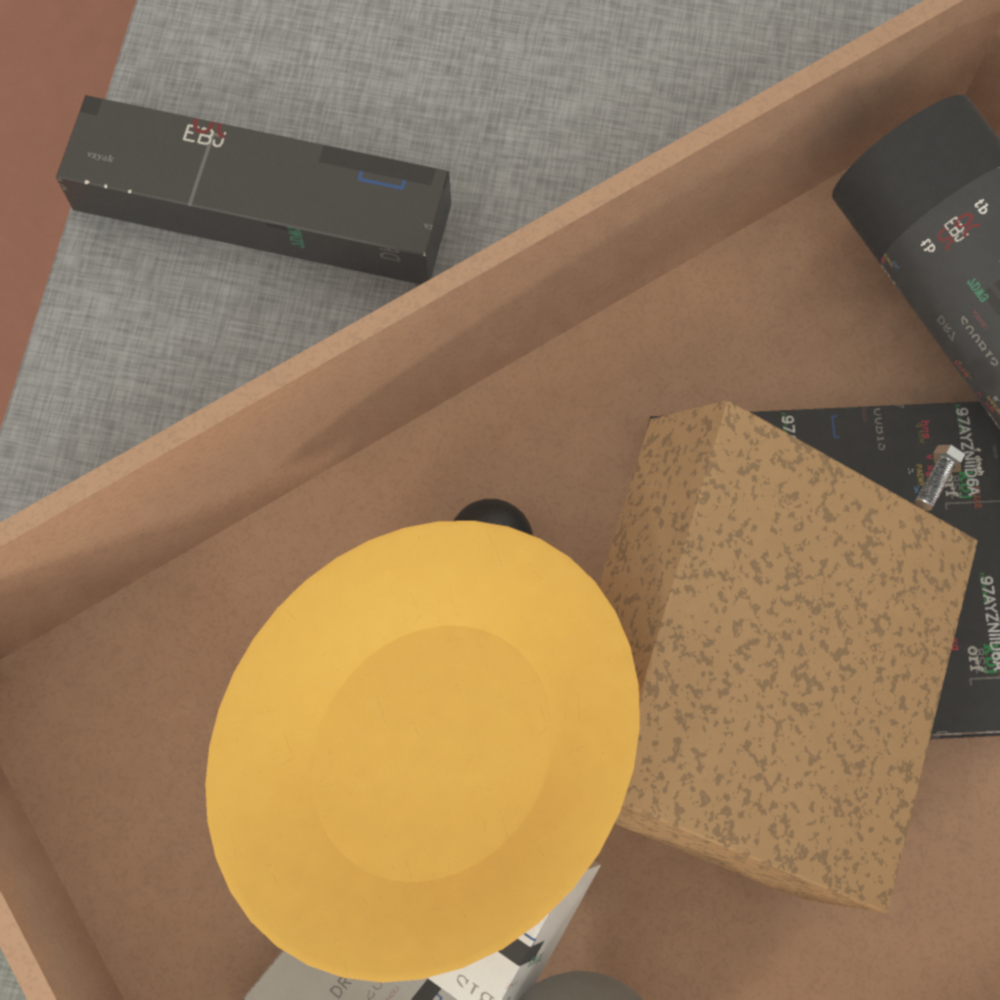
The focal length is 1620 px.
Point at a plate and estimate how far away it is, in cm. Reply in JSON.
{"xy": [422, 751], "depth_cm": 63.9}
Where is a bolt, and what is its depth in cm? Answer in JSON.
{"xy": [940, 474], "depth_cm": 69.6}
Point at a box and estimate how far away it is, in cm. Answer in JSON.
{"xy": [780, 653], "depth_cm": 65.0}
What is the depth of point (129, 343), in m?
0.811
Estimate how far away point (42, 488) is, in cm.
78.7
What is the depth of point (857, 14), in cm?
86.9
